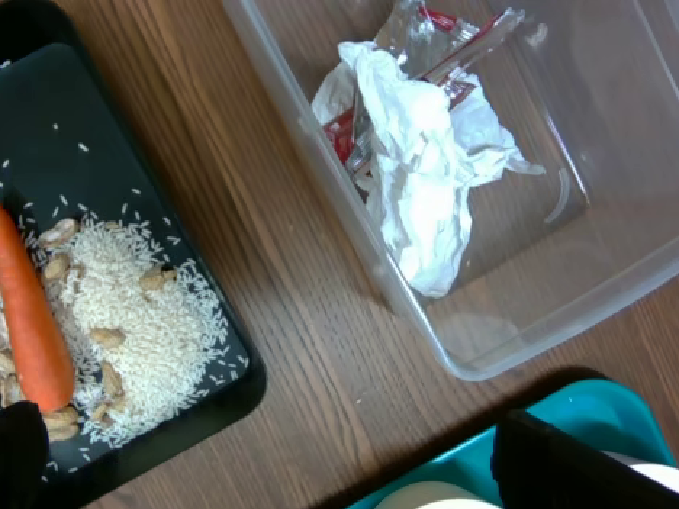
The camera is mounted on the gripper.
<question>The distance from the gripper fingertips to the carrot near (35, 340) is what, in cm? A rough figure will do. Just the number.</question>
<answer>23</answer>
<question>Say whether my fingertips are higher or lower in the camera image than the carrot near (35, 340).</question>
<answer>lower</answer>
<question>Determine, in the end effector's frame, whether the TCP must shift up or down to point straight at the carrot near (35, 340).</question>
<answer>down</answer>
